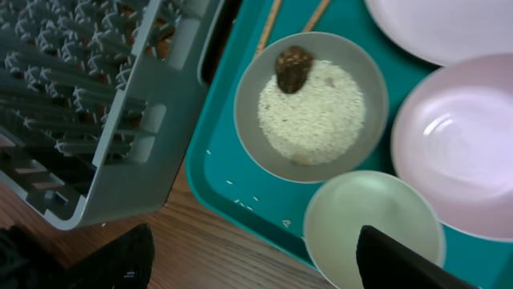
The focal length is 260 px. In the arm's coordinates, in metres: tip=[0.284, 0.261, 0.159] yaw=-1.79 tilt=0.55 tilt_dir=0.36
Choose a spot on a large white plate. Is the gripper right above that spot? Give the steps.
Large white plate: at (450, 31)
Where the gripper would land: (309, 184)
Gap right in the image ≈ 0.115 m
Gap up in the image ≈ 0.129 m
Image right, in the arm's axes = (cos(yaw), sin(yaw)) = (cos(-1.79), sin(-1.79)) = (-0.217, -0.976)
Image up, in the arm's axes = (-sin(yaw), cos(yaw)) = (0.976, -0.217)
Move = gap right · image right + gap up · image up = 0.115 · (-0.217, -0.976) + 0.129 · (0.976, -0.217) = (0.101, -0.140) m
Goal = tip + move = (0.284, 0.261) + (0.101, -0.140) = (0.385, 0.121) m
Distance to move = √(0.101² + (-0.140)²) = 0.173 m
Lined up (within 0.02 m)? 0.173 ≥ 0.02, so no
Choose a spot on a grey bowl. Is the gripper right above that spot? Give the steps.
Grey bowl: at (332, 48)
Where the gripper would land: (309, 184)
Gap right in the image ≈ 0.024 m
Gap up in the image ≈ 0.115 m
Image right, in the arm's axes = (cos(yaw), sin(yaw)) = (cos(-1.79), sin(-1.79)) = (-0.217, -0.976)
Image up, in the arm's axes = (-sin(yaw), cos(yaw)) = (0.976, -0.217)
Move = gap right · image right + gap up · image up = 0.024 · (-0.217, -0.976) + 0.115 · (0.976, -0.217) = (0.107, -0.048) m
Goal = tip + move = (0.284, 0.261) + (0.107, -0.048) = (0.391, 0.213) m
Distance to move = √(0.107² + (-0.048)²) = 0.117 m
Lined up (within 0.02 m)? 0.117 ≥ 0.02, so no
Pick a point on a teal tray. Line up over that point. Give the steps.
Teal tray: at (227, 177)
Where the gripper would land: (309, 184)
Gap right in the image ≈ -0.087 m
Gap up in the image ≈ 0.003 m
Image right, in the arm's axes = (cos(yaw), sin(yaw)) = (cos(-1.79), sin(-1.79)) = (-0.217, -0.976)
Image up, in the arm's axes = (-sin(yaw), cos(yaw)) = (0.976, -0.217)
Move = gap right · image right + gap up · image up = -0.087 · (-0.217, -0.976) + 0.003 · (0.976, -0.217) = (0.022, 0.084) m
Goal = tip + move = (0.284, 0.261) + (0.022, 0.084) = (0.306, 0.345) m
Distance to move = √(0.022² + 0.084²) = 0.087 m
Lined up to begin with (within 0.02 m)? 0.087 ≥ 0.02, so no
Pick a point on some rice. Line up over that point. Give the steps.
Rice: at (313, 120)
Where the gripper would land: (309, 184)
Gap right in the image ≈ 0.005 m
Gap up in the image ≈ 0.061 m
Image right, in the arm's axes = (cos(yaw), sin(yaw)) = (cos(-1.79), sin(-1.79)) = (-0.217, -0.976)
Image up, in the arm's axes = (-sin(yaw), cos(yaw)) = (0.976, -0.217)
Move = gap right · image right + gap up · image up = 0.005 · (-0.217, -0.976) + 0.061 · (0.976, -0.217) = (0.058, -0.018) m
Goal = tip + move = (0.284, 0.261) + (0.058, -0.018) = (0.342, 0.243) m
Distance to move = √(0.058² + (-0.018)²) = 0.061 m
Lined up to begin with (within 0.02 m)? 0.061 ≥ 0.02, so no
